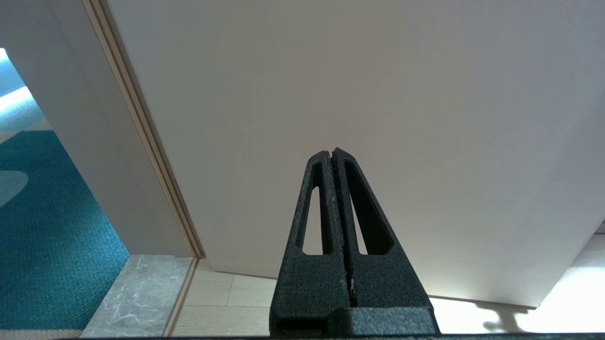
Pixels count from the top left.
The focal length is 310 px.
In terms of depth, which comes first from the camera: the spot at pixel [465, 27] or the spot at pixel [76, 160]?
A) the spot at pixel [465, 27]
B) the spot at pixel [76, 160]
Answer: A)
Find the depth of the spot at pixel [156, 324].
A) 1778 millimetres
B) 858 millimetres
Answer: B)
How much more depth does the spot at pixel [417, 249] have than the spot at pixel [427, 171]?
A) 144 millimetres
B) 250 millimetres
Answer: A)
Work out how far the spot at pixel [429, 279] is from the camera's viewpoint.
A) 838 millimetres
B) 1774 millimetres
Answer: A)
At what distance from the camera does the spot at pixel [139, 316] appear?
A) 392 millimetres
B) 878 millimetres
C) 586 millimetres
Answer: B)
